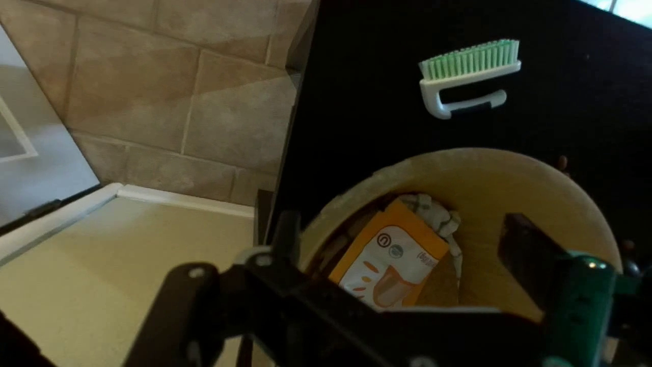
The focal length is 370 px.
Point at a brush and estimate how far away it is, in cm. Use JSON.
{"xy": [470, 76], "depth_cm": 39.1}
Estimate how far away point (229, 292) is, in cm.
10.9
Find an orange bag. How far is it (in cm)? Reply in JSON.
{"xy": [391, 260], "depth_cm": 30.2}
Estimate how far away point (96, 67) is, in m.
0.999
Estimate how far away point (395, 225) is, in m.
0.300
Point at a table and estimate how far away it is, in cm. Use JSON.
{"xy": [367, 122], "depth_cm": 40.2}
